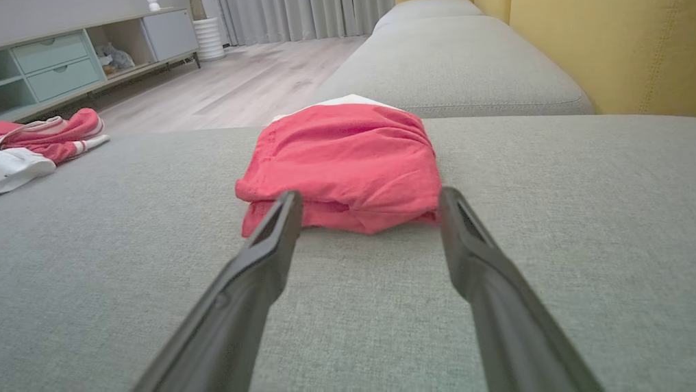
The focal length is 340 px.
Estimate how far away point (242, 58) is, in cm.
311.6
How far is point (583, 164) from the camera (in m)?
0.306
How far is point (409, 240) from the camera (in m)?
0.240
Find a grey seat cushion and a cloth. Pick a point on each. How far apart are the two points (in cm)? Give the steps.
Grey seat cushion: at (640, 207), depth ≈ 24.8 cm
Cloth: at (345, 153), depth ≈ 27.5 cm
Difference across the image ≈ 22.7 cm
Depth difference = 27.5 - 24.8 = 2.7 cm
Total distance = √(difference across the image² + depth difference²) = √(22.7² + 2.7²) = 22.9 cm
